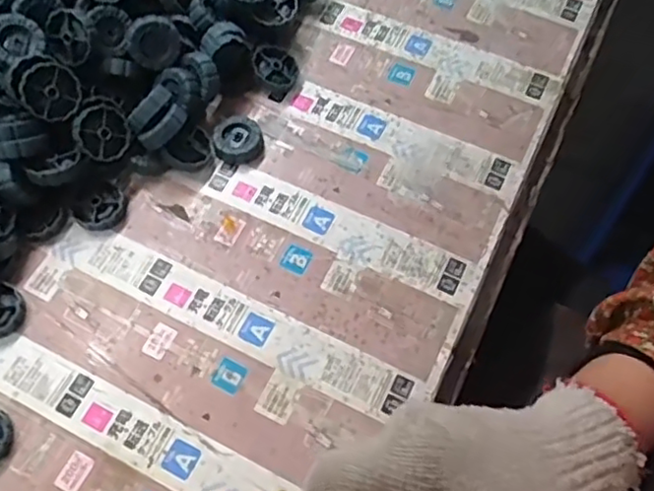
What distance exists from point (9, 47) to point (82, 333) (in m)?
0.209

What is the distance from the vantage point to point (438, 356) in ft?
1.436

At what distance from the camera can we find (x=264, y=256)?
1.548ft

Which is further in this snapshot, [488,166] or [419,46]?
[419,46]

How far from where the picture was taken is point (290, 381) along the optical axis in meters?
0.432

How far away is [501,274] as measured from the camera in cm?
47.6

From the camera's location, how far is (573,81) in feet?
1.798

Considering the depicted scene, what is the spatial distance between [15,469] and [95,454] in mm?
49

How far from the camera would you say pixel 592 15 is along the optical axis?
0.560m

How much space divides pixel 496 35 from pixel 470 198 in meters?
0.161

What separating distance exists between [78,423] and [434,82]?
0.372 m

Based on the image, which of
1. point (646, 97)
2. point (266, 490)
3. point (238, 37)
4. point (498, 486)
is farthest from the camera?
point (646, 97)

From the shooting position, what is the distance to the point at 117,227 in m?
0.483

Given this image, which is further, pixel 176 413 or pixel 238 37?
pixel 238 37

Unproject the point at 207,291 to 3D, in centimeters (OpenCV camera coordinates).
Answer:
(-8.6, 3.3, 46.1)

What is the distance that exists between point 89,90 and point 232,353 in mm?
233

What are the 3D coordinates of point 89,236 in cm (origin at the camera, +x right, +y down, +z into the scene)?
(-17.8, -0.7, 48.0)

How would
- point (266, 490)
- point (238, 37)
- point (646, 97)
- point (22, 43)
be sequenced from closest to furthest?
1. point (266, 490)
2. point (22, 43)
3. point (238, 37)
4. point (646, 97)

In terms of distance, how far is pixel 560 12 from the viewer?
55.9cm

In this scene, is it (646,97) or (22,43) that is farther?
(646,97)

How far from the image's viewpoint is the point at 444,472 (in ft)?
0.919

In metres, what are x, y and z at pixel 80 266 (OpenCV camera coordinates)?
(-0.180, 0.015, 0.469)

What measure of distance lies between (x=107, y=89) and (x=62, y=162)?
2.83 inches
